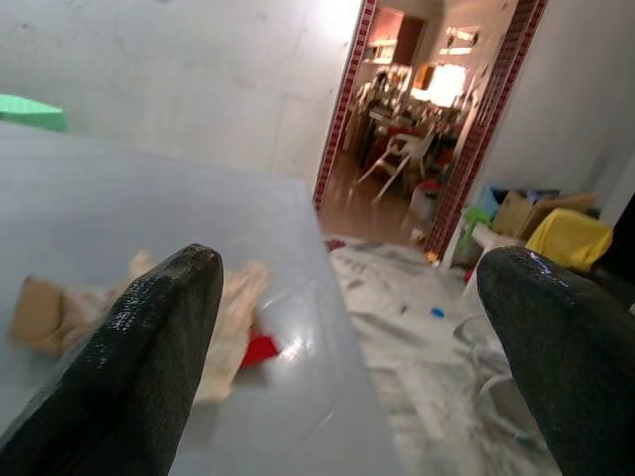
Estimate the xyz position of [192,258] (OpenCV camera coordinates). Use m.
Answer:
(-0.027, 0.005, 0.090)

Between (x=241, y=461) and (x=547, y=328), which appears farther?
(x=241, y=461)

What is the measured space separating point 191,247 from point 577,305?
0.082 meters

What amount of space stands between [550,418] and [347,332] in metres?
0.288

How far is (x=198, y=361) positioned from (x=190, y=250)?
2.6 centimetres

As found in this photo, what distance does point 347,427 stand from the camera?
0.844ft

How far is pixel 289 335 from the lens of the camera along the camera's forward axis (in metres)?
0.332

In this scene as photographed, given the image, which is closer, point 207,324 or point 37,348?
point 207,324

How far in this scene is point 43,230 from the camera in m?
0.399

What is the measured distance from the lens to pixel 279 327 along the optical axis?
0.338m

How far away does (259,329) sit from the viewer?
0.326m

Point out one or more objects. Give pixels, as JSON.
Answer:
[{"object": "trash", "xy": [234, 308]}]

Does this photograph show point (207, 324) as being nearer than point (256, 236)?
Yes

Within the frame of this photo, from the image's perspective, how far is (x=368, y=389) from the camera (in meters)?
0.296

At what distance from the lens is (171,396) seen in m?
0.069

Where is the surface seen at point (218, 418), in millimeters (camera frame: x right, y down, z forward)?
(-58, 110, 239)

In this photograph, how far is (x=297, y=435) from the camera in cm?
24.2

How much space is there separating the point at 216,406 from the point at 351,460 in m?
0.087
